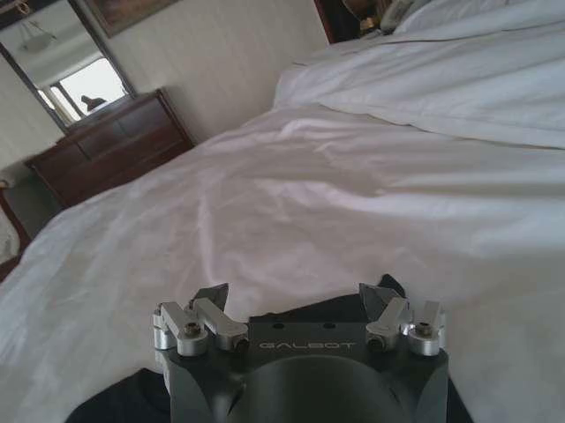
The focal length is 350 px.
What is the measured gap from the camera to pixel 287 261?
473 mm

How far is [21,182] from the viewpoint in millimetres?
2516

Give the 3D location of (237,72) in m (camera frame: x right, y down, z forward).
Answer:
(-0.381, -1.298, 3.158)

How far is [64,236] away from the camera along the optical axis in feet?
3.55

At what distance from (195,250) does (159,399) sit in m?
0.27

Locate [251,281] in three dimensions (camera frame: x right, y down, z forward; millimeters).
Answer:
(-37, 92, 468)

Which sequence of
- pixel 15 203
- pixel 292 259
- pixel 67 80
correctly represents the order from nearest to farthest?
1. pixel 292 259
2. pixel 15 203
3. pixel 67 80

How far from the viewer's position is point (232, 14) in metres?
2.98

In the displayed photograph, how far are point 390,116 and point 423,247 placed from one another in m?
0.37

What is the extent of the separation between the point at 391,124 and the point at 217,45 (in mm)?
2792

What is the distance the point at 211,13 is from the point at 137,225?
272.2 centimetres

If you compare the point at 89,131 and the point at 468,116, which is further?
the point at 89,131

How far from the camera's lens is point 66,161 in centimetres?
263.9

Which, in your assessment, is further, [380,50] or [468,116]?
[380,50]

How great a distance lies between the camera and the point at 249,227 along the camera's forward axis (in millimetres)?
583

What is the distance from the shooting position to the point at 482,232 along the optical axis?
0.36 m

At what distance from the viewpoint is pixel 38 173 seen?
262.2 centimetres

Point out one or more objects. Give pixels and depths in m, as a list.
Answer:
- shirt (317, 311): 0.375 m
- white bed (352, 176): 0.579 m
